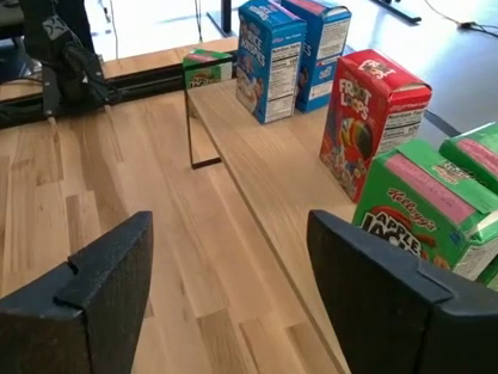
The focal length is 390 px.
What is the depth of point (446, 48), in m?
2.55
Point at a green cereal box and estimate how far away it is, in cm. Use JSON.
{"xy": [428, 208], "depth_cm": 21.9}
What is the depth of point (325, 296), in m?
0.09
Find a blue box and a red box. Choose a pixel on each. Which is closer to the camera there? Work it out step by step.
Blue box: pixel (271, 32), depth ≈ 38.9 cm
Red box: pixel (380, 97), depth ≈ 30.3 cm
Comparison: 30.3 < 38.9
Answer: red box
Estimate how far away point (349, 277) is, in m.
0.08
